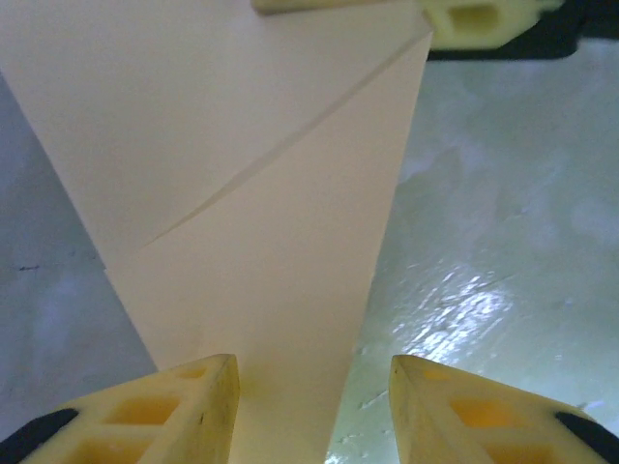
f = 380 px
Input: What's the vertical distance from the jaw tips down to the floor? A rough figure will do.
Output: around 15 millimetres
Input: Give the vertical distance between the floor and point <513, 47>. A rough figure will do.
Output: around 42 millimetres
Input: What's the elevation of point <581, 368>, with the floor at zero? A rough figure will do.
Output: around 0 millimetres
